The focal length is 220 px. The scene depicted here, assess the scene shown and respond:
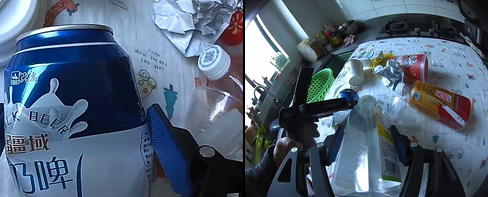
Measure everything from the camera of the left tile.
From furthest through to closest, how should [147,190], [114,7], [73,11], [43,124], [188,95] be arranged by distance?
[188,95] > [114,7] > [73,11] > [147,190] > [43,124]

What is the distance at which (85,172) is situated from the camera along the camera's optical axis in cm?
8.9

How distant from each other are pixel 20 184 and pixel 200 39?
196 millimetres

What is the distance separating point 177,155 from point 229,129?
120mm

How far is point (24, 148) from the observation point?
0.09 m

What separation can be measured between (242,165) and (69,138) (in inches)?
2.93

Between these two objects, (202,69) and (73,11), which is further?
(202,69)

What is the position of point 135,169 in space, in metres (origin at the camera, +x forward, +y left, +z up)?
(0.101, -0.007, -0.034)

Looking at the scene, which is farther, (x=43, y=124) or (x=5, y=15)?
(x=5, y=15)

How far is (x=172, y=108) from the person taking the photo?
20.6cm

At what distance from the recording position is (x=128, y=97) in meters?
0.10

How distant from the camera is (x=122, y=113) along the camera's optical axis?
3.90 inches

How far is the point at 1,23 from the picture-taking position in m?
0.11

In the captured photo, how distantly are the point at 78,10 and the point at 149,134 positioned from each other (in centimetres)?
10.9

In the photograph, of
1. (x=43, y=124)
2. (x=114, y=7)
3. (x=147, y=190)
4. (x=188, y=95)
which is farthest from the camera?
(x=188, y=95)

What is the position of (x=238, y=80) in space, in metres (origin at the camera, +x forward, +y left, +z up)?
(0.191, -0.112, 0.011)

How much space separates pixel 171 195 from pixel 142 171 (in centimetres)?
11.9

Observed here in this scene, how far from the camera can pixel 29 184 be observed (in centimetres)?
8.6

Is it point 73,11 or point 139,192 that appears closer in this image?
point 139,192

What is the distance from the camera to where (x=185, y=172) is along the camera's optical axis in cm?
7.9

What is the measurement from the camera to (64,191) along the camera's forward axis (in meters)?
0.09

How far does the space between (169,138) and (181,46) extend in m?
0.13

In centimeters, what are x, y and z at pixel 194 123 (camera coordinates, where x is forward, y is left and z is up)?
(21.3, -7.3, -2.7)
